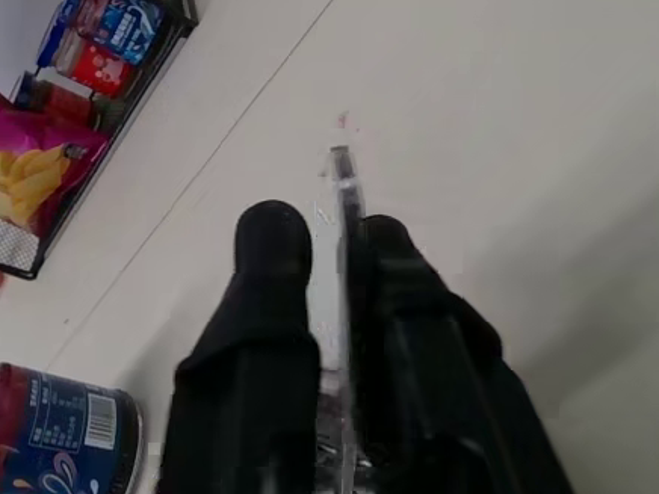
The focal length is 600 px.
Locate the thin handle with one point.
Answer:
[348, 218]

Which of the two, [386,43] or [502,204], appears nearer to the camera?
[502,204]

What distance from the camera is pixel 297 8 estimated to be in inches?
12.13

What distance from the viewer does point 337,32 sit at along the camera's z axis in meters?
0.265

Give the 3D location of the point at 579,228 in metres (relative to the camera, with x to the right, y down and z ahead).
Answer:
(0.056, -0.004, 0.140)

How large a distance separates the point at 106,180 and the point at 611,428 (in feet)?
1.508

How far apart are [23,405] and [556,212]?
21.9 cm

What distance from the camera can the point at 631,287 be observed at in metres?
0.126

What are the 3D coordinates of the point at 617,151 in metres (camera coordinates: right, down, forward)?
(0.065, -0.022, 0.140)

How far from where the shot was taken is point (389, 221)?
3.79 inches

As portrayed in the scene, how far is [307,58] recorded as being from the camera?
0.279m

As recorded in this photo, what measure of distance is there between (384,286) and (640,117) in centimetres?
9.6

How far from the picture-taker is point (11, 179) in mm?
511

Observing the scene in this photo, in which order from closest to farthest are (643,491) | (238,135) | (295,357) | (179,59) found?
(295,357) < (643,491) < (238,135) < (179,59)

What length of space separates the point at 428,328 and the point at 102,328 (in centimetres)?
34.1

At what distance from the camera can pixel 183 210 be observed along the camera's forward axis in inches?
12.99

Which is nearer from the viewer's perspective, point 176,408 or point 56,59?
point 176,408

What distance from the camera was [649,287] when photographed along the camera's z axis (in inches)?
4.86
